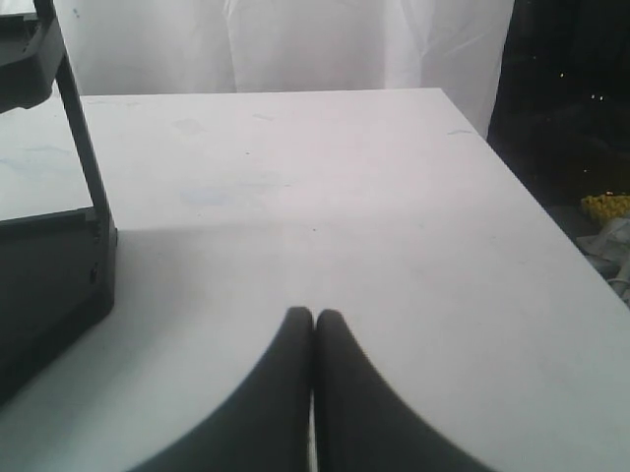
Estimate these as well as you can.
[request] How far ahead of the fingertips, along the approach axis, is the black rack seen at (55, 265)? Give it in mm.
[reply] 236 mm
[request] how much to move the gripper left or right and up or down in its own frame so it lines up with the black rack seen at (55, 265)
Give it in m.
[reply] 0.193 m left and 0.092 m down
